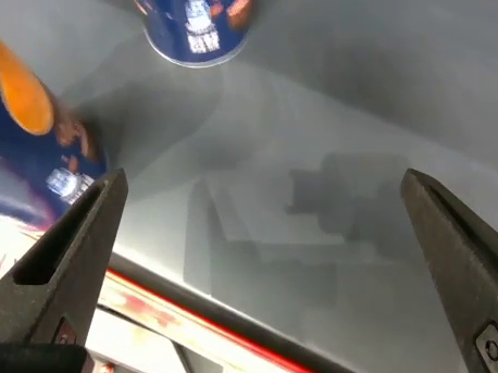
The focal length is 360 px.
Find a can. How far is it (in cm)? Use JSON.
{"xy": [196, 26], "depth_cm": 18.2}
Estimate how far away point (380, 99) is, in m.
0.213
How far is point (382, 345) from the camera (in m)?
0.176
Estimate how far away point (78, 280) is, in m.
0.089
